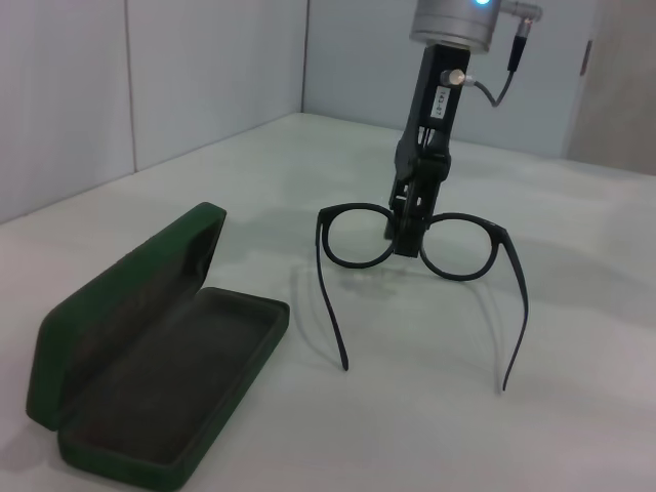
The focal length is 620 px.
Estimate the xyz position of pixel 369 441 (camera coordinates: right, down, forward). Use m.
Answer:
(0.025, 0.101, 0.329)

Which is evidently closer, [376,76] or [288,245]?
[288,245]

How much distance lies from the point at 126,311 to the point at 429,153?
22.2cm

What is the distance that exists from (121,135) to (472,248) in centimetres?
35.8

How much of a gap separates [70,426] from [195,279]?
0.437 feet

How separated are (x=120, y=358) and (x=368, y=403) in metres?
0.140

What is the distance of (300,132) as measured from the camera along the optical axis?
874 mm

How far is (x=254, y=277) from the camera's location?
48.2 centimetres

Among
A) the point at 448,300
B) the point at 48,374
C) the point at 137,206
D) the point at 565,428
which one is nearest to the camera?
the point at 48,374

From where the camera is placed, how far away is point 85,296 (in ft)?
0.911

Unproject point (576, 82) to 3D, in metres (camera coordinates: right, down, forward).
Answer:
(0.324, -0.211, 0.800)

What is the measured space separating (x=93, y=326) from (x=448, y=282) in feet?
0.983

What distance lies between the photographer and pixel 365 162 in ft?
2.535

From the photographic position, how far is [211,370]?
1.163ft

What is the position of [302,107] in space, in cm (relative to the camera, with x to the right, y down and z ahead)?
(-2.9, -22.2, 98.0)

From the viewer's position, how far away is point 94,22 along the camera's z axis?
1.831 feet

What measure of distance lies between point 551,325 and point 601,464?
138 millimetres

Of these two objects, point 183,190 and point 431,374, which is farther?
point 183,190

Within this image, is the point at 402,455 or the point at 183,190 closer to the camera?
the point at 402,455

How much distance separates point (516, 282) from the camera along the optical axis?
507 mm

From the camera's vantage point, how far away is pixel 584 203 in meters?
0.688

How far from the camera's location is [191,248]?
36.7 cm

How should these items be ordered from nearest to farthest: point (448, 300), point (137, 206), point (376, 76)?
point (448, 300) → point (137, 206) → point (376, 76)
